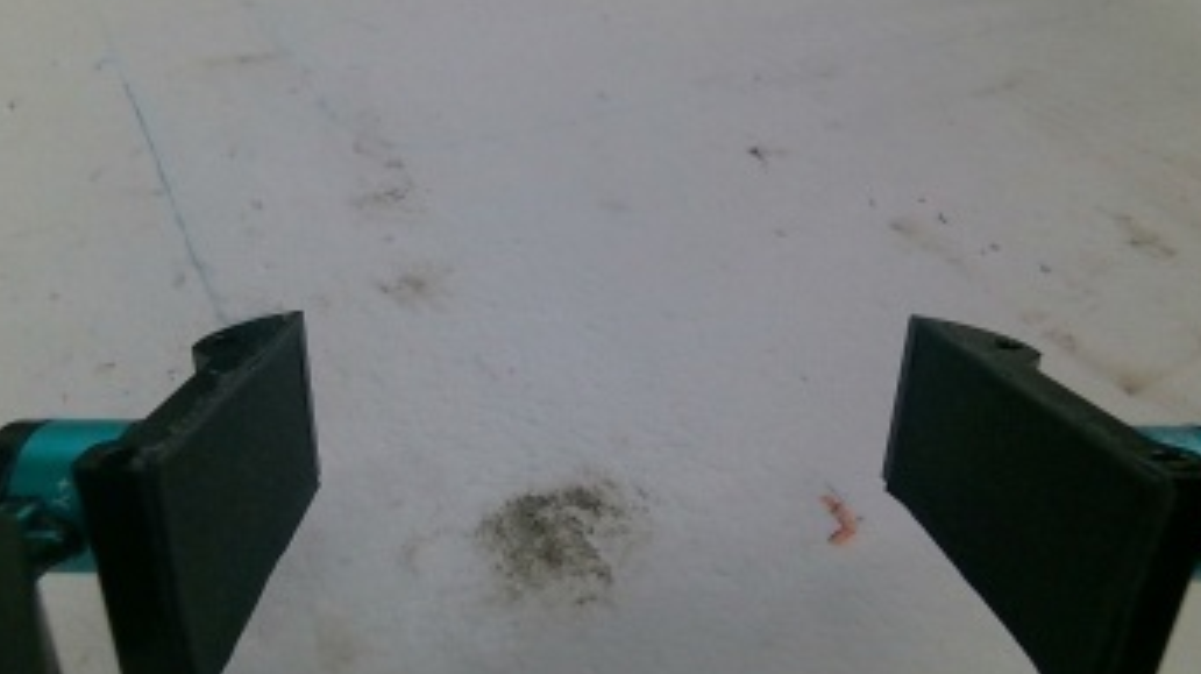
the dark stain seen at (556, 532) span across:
27 millimeters.
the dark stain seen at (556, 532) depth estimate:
141 millimeters.
